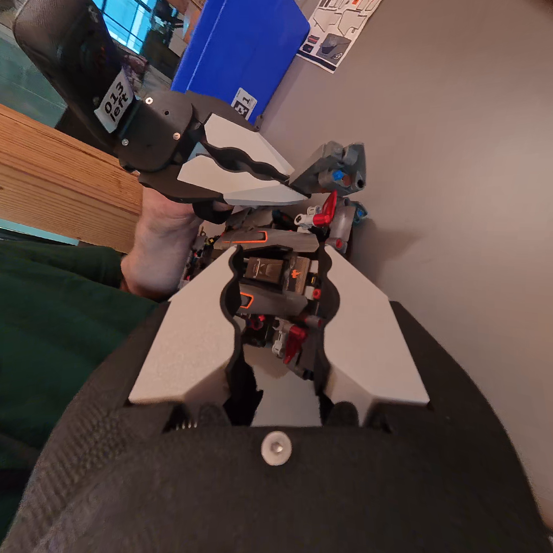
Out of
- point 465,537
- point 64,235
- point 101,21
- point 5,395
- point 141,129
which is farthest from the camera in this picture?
point 64,235

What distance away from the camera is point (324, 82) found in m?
0.274

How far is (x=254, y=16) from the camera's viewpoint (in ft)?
0.978

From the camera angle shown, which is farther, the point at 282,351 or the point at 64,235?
the point at 64,235

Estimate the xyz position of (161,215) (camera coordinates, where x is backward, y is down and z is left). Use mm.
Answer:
(-257, -62, 114)

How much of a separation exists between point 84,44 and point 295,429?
212 mm

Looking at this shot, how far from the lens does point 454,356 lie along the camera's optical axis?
126mm

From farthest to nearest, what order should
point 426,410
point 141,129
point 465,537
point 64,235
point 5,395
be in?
point 64,235 > point 5,395 > point 141,129 > point 426,410 > point 465,537

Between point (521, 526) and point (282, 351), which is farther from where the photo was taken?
point (282, 351)

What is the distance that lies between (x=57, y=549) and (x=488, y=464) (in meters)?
0.075

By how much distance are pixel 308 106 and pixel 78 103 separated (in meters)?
0.223

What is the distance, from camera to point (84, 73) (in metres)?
0.148

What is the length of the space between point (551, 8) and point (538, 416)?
202 millimetres

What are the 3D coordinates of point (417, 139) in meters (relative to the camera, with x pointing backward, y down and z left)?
(-0.170, -0.093, -0.096)

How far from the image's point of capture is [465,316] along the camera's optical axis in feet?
0.415

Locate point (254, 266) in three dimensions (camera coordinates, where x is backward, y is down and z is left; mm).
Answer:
(-175, -7, 14)

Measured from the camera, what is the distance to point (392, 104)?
195mm

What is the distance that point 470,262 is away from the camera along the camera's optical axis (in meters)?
0.130

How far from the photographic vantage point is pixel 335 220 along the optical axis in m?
0.161

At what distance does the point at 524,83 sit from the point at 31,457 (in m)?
0.437

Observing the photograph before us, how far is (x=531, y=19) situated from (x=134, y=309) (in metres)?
0.430

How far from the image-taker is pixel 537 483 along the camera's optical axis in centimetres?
9.6
